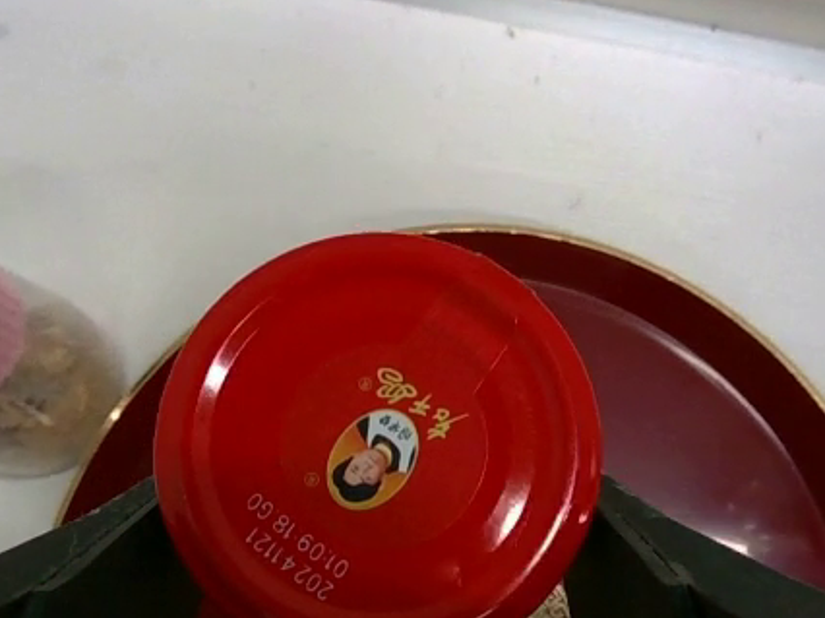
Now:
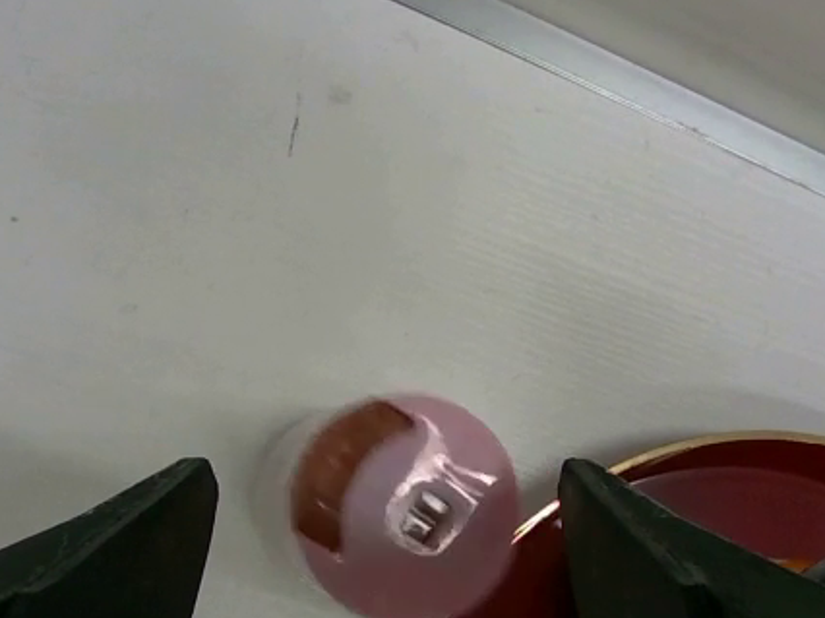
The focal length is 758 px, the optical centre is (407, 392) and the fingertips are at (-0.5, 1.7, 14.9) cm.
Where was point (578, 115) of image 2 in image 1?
out of view
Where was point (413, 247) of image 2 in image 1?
[75, 144]
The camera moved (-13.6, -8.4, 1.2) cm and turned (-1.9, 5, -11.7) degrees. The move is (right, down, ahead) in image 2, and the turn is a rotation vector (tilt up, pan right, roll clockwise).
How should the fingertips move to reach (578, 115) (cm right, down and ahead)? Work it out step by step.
Match in image 1: out of view, so can't triangulate
Depth by eye ≈ 29.6 cm
Right of the camera = (x − centre x) × depth / focal length = (578 − 407) × 29.6 / 758 = 6.7 cm
Down from the camera = (y − centre y) × depth / focal length = (115 − 392) × 29.6 / 758 = -10.8 cm
Offset = (right, down, depth) − fingertips = (6.7, -10.8, 29.6) − (-0.5, 1.7, 14.9) = (7.2, -12.5, 14.7) cm
Between the fingers? no
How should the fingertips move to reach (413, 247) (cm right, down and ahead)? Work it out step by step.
Match in image 1: (75, 144)
Lens distortion: small
Without the rotation = (75, 144) rotated by (1.9, -5, 11.7) degrees = (52, 32)
Disparity in x = 52 − 413 = -361 px
Pixels from centre = 52 − 407 = -355 px
Depth = (focal length × move right − pixels from centre × move ahead) / disparity = (758 × (-13.6) − (-355) × 1.2) / (-361) = (-10308.8 − (-426)) / (-361) = -9882.8 / (-361) = 27.4 cm
Right of the camera = (x − centre x) × depth / focal length = (413 − 407) × 27.4 / 758 = 0.2 cm
Down from the camera = (y − centre y) × depth / focal length = (247 − 392) × 27.4 / 758 = -5.2 cm
Offset = (right, down, depth) − fingertips = (0.2, -5.2, 27.4) − (-0.5, 1.7, 14.9) = (0.7, -6.9, 12.5) cm
Between the fingers? no
